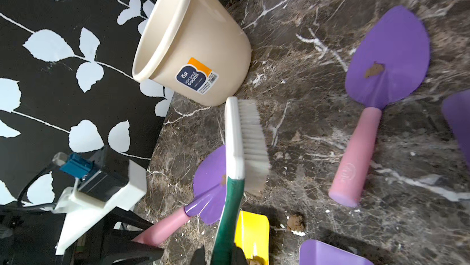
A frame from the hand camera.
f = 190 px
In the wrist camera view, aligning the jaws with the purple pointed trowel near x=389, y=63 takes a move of 19.2 cm right and 6.8 cm up.
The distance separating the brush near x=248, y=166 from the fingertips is 4.9 cm.
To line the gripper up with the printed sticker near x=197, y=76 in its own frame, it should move 3.8 cm left and 3.5 cm up.
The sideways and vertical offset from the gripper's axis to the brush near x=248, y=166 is 1.9 cm right and 2.3 cm up.
